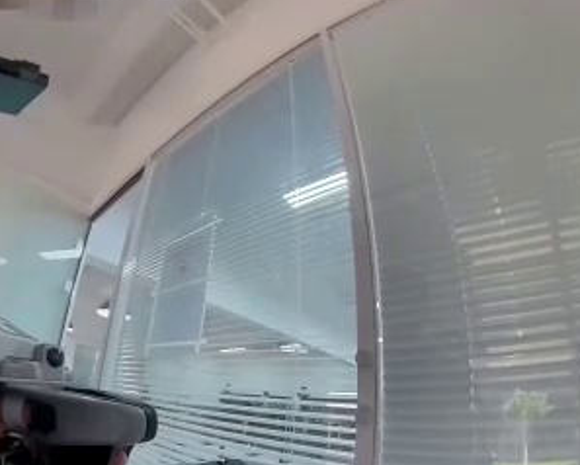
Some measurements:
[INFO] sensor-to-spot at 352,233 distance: 24 in
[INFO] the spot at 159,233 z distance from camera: 43 in
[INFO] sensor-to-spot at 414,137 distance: 25 in
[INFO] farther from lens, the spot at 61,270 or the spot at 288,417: The spot at 61,270
